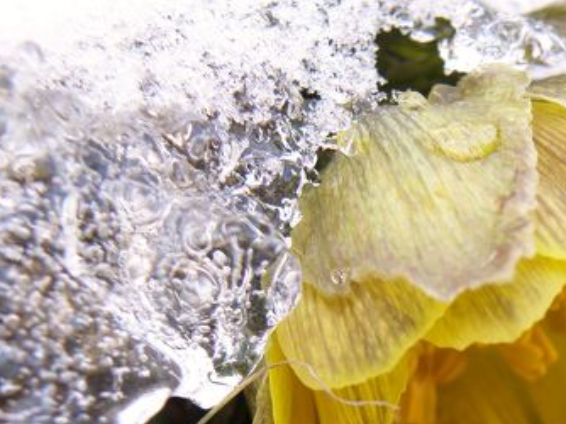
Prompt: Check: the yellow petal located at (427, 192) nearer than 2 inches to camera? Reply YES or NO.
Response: NO.

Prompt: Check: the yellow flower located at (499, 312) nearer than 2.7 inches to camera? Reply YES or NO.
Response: NO.

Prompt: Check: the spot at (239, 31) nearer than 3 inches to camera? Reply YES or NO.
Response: NO.

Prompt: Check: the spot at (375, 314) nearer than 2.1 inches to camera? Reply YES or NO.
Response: NO.

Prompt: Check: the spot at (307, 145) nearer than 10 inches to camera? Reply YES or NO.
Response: YES.

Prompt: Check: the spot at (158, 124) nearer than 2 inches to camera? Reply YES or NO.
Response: NO.

